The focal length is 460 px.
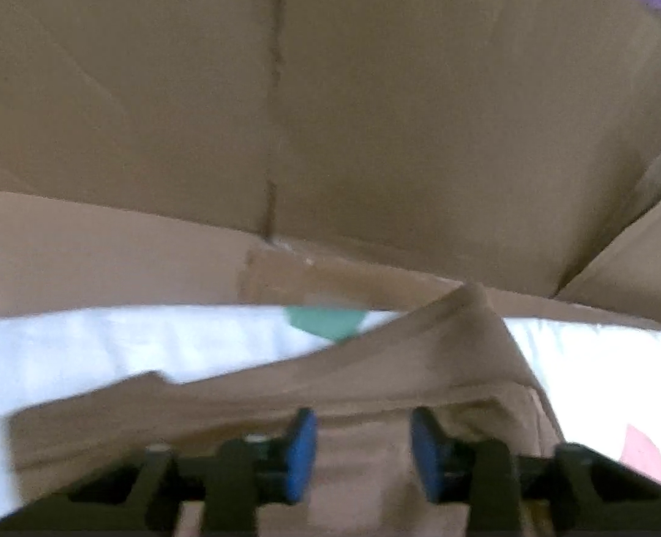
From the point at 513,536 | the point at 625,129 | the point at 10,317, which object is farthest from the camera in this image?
the point at 10,317

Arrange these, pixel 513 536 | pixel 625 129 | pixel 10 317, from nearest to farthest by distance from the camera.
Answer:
pixel 513 536 < pixel 625 129 < pixel 10 317

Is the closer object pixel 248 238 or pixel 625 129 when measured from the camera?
pixel 625 129

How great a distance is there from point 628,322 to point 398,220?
201mm

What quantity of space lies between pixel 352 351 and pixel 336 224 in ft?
0.316

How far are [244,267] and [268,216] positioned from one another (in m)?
0.039

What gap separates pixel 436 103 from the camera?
21.2 cm

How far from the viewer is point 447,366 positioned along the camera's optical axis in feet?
0.713

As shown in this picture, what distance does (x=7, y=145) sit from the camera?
27.2cm

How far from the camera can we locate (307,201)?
0.281 metres

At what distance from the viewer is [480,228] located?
0.271 meters

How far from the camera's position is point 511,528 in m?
0.056

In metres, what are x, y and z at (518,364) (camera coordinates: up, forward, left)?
(-0.047, 0.208, -0.093)

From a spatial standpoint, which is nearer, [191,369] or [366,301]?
[191,369]

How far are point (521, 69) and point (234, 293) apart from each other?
20.4cm

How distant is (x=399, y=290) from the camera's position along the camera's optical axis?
0.292m

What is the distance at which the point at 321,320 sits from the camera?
247 mm

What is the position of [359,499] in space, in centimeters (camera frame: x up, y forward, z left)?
(-10.4, 18.4, -1.2)

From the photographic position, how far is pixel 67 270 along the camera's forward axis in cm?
26.7

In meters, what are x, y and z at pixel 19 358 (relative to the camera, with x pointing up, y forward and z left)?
(-0.046, 0.204, 0.175)

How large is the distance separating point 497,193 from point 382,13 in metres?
0.124

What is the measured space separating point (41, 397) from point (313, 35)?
0.746 ft
